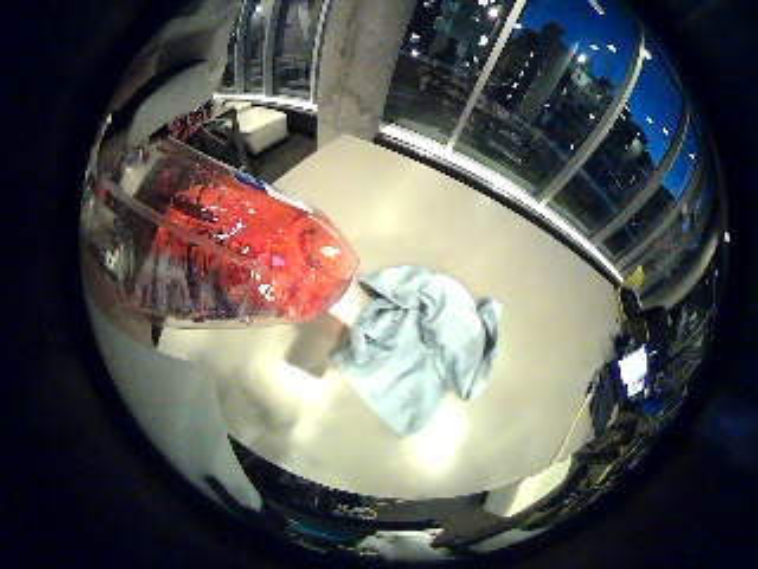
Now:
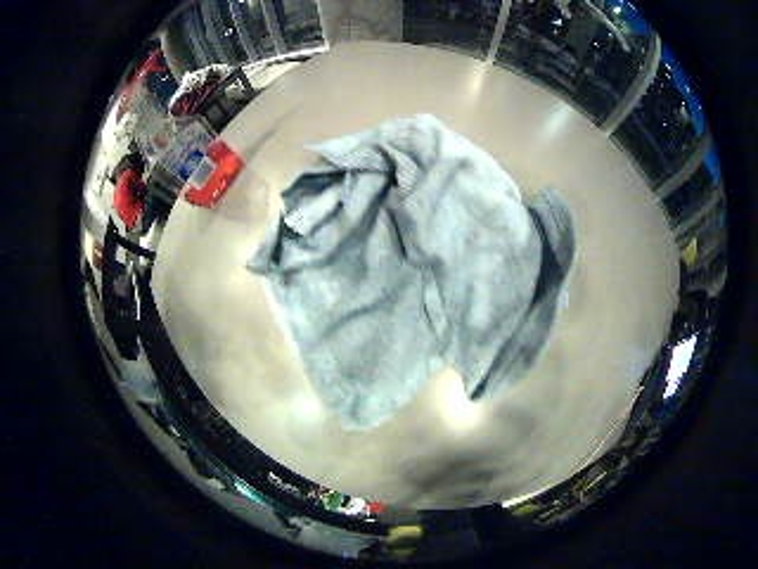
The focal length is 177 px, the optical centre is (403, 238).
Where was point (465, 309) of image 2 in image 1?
[453, 364]
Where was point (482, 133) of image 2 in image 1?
[454, 259]
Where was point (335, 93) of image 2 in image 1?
[357, 213]
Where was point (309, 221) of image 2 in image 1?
[378, 332]
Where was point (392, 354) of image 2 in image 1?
[426, 389]
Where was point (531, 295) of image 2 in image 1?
[482, 355]
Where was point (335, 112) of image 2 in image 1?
[362, 237]
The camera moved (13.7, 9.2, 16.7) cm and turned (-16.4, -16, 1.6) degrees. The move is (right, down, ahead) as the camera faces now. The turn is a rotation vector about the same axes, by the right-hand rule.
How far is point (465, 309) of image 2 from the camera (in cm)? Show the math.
In image 1: (453, 364)
Lens distortion: too large to triangulate
Depth ≈ 14.8 cm
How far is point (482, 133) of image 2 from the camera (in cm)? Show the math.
In image 1: (454, 259)
Lens distortion: too large to triangulate
Depth ≈ 24.7 cm
